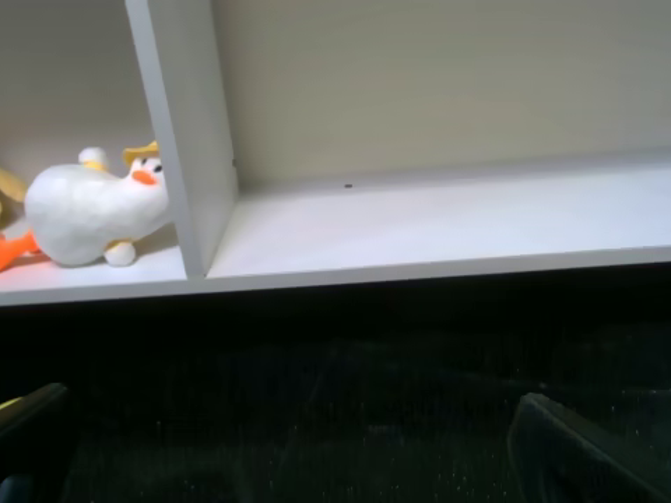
How deep is the white plush duck @ (95, 210) relative to the fingertips, in the gripper's pointing direction? (Unit: mm) No need to be exact. Use a full sentence. Measured along the approach axis, the fingertips are short of the white plush duck @ (95, 210) by 224 millimeters.
I'd like to know the vertical offset, gripper frame, from my fingers' line to the white divider @ (174, 30). (Unit: mm) No need to be exact. Use a full sentence. In the eye-in-hand camera, the up/down gap between the gripper's aim and the white divider @ (174, 30) is 63 millimeters up.
What is the forward (approach-axis) distance from the jaw tips to the white divider @ (174, 30)? (Unit: mm) No need to be exact. Use a full sentence. For the fingertips to be even with the white divider @ (174, 30), the arm must advance 249 millimeters.
